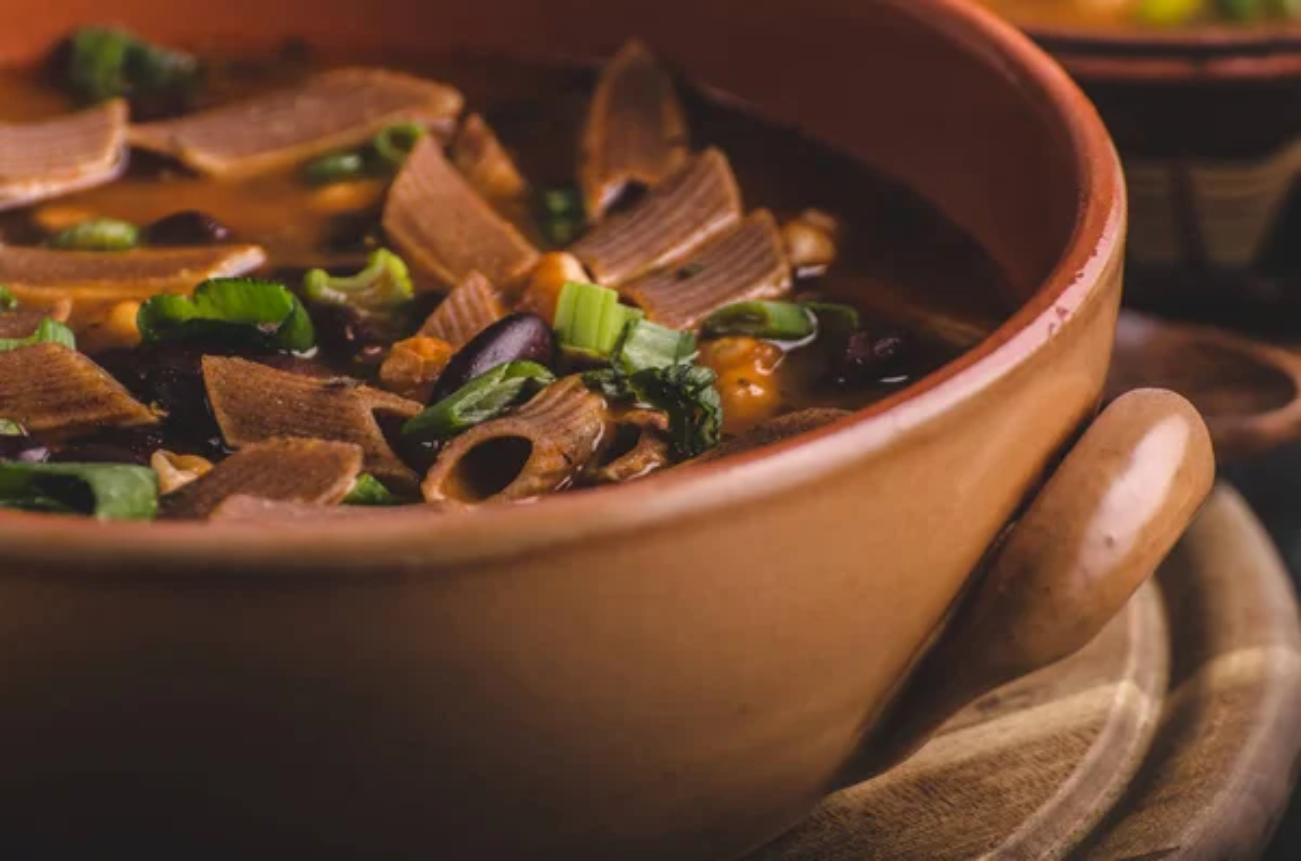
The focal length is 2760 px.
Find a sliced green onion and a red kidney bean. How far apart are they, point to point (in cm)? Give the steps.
Sliced green onion: pixel (230, 315), depth ~ 35.8 cm
Red kidney bean: pixel (497, 352), depth ~ 34.7 cm
Gap in the image plane ~ 3.6 cm
Depth gap = 35.8 - 34.7 = 1.1 cm
Distance = sqrt(gap in the image plane**2 + depth gap**2) = sqrt(3.6**2 + 1.1**2) = 3.8 cm
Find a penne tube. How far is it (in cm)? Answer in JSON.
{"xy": [304, 410], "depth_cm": 33.6}
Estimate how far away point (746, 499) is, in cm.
27.9
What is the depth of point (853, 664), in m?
0.30
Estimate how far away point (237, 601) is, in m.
0.27
